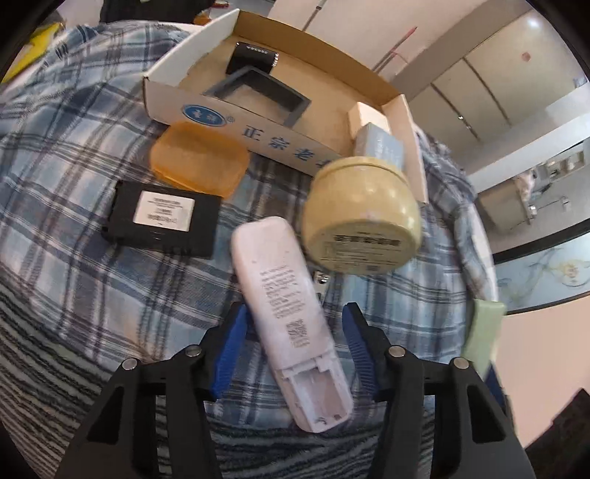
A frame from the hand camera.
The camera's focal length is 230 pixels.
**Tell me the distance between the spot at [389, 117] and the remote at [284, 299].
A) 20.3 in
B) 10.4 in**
B

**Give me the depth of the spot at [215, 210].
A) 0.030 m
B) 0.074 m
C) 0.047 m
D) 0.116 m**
D

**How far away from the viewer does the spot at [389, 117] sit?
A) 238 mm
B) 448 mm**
A

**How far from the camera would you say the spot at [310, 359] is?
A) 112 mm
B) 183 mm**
A

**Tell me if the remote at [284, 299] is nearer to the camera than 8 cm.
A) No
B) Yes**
A

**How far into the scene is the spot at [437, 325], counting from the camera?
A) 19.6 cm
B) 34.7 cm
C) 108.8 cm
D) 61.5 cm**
A

